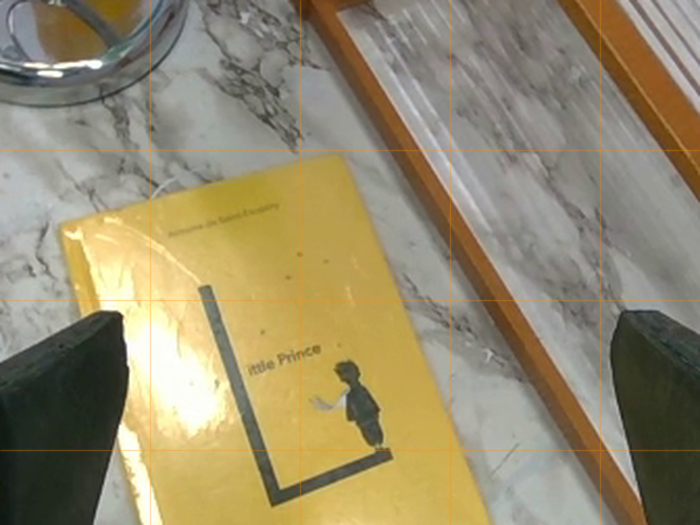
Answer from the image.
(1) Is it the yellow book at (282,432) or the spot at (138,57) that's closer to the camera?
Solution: yellow book at (282,432)
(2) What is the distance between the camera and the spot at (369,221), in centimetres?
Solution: 43.2
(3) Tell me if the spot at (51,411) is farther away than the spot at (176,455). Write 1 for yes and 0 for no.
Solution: 0
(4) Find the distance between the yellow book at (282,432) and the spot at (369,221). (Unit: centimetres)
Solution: 11.7
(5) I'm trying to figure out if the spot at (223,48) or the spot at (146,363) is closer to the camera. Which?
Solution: spot at (146,363)
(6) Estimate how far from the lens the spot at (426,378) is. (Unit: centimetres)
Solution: 40.6
